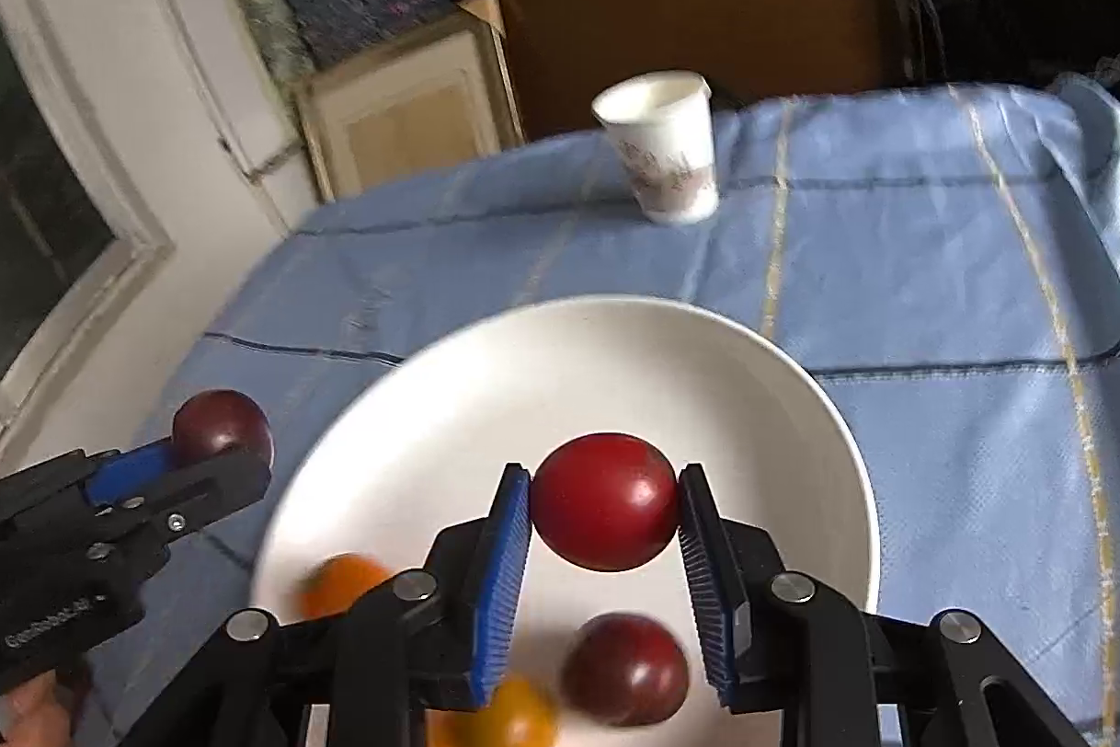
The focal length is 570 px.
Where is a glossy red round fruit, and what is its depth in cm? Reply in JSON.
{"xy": [608, 512], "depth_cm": 11.1}
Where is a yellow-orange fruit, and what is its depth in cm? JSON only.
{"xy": [509, 721], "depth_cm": 14.0}
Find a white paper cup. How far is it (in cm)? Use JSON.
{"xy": [663, 143], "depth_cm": 33.1}
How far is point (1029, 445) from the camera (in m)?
0.187
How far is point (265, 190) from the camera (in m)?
1.323
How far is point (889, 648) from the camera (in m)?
0.069
